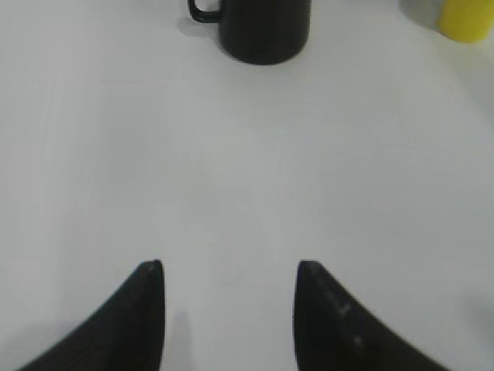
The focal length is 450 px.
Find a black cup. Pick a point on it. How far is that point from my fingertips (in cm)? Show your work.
Where the fingertips would meet: pixel (226, 291), depth ≈ 12.0 cm
Black cup: pixel (264, 14), depth ≈ 39.3 cm
Forward = object depth − fingertip depth = 39.3 − 12.0 = 27.3 cm
Right of the fingertips ≈ 3.8 cm
Down from the fingertips ≈ -16.8 cm
Total distance = √(forward² + right² + down²) = √(27.3² + 3.8² + (-16.8)²) = 32.3 cm
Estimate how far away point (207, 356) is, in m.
0.271
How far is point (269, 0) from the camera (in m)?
0.384
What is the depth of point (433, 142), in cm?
36.9
